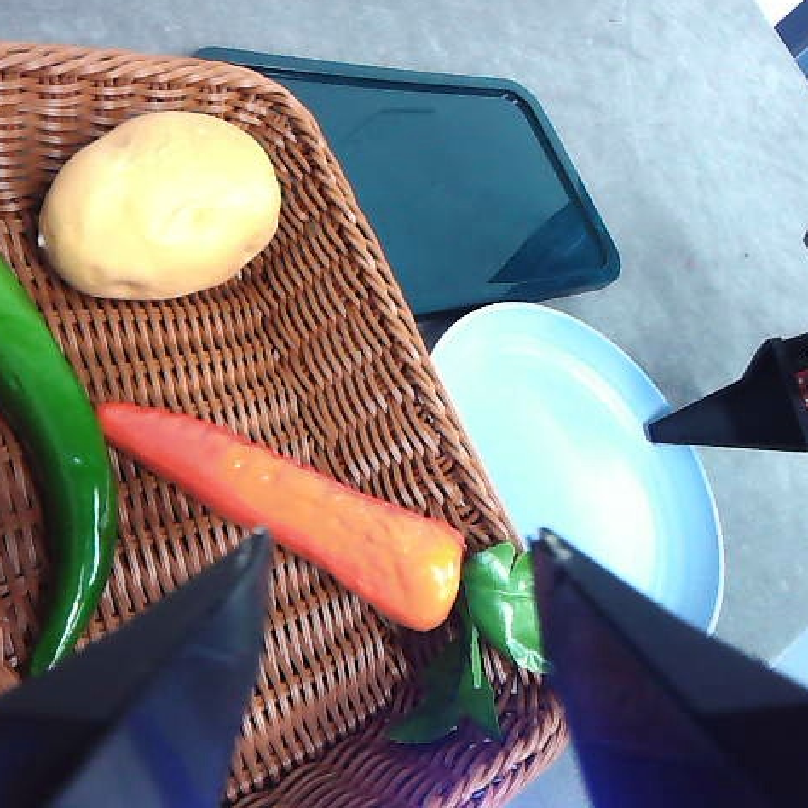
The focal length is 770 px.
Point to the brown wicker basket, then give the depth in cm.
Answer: (358,355), 31.9 centimetres
